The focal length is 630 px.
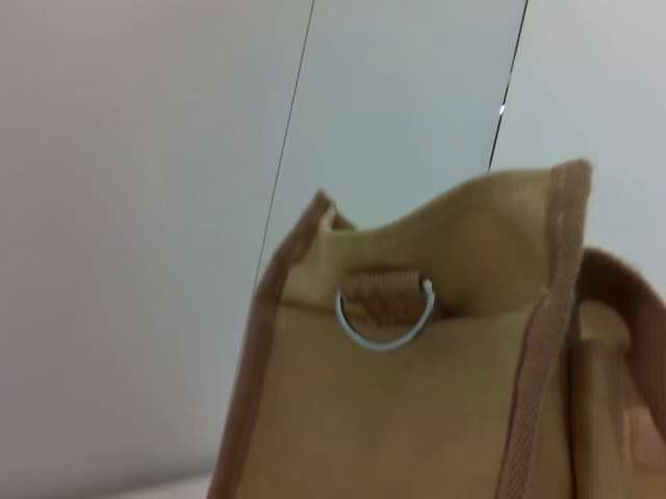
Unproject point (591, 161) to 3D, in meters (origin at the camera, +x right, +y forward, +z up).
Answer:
(0.331, 0.798, 0.114)

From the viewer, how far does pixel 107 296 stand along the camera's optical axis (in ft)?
1.545

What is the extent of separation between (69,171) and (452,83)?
1.615ft

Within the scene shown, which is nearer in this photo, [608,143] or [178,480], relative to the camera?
[178,480]

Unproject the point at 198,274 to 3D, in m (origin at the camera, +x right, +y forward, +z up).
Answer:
(-0.107, 0.528, -0.019)

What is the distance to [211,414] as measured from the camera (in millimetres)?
571

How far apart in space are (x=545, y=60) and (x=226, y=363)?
0.587 m

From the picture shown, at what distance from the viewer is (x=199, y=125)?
19.23 inches

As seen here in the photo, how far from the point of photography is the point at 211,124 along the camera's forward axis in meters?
0.497

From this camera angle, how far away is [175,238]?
503 millimetres

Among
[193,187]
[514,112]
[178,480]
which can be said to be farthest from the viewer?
[514,112]

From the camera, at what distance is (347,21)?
59.8cm

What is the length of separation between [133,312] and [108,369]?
4.6cm

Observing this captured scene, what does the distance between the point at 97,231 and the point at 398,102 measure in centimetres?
36.6

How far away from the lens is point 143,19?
0.430 meters

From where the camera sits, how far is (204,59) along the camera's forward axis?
0.477m

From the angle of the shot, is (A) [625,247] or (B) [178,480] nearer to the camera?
(B) [178,480]
